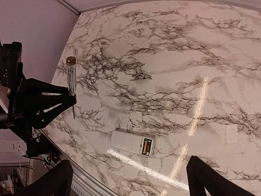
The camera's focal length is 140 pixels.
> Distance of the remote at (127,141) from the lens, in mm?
384 mm
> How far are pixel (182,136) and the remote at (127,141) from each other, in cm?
15 cm
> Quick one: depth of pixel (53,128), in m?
0.61 m
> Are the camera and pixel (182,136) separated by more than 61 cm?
no
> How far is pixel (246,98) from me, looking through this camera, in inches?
10 in
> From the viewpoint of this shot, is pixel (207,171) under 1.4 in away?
no
